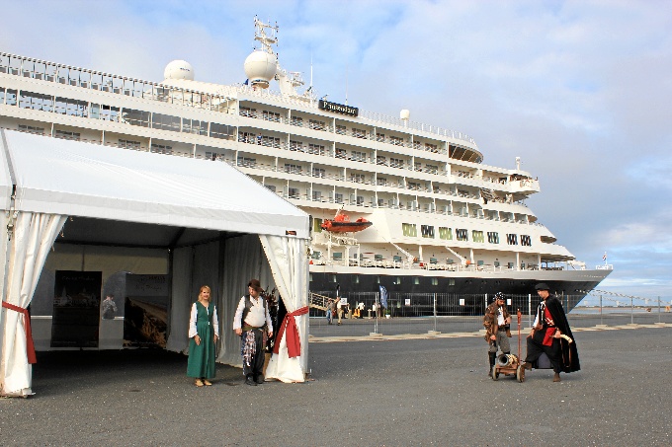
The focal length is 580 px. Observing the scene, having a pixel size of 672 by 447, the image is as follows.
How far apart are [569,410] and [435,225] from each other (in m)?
34.7

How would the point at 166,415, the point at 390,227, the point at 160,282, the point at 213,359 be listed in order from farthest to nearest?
the point at 390,227 → the point at 160,282 → the point at 213,359 → the point at 166,415

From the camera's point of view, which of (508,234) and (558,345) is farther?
(508,234)

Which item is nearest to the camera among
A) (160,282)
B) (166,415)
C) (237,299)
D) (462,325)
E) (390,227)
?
(166,415)

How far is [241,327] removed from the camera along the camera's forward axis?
9.36 metres

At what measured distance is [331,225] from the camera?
118ft

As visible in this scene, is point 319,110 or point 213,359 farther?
point 319,110

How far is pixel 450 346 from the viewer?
658 inches

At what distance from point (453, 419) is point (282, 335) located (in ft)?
13.3

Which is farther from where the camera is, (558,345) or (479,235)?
(479,235)

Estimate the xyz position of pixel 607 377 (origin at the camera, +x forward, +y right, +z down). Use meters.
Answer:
(10.11, 4.73, 2.69)

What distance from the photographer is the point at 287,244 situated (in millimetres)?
10008

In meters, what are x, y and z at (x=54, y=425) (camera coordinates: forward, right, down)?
(5.95, -2.89, 2.08)

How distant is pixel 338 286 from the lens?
111ft

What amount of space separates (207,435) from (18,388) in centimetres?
335

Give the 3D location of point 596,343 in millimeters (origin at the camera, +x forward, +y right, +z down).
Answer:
(17672, 7944, 3678)

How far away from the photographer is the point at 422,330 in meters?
24.0

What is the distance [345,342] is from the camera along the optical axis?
58.2 feet

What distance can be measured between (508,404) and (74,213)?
6495mm

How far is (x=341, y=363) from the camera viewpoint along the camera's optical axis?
40.0ft

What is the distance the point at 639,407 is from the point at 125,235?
36.5ft

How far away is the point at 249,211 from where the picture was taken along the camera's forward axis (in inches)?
384

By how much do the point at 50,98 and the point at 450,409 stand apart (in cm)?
3076
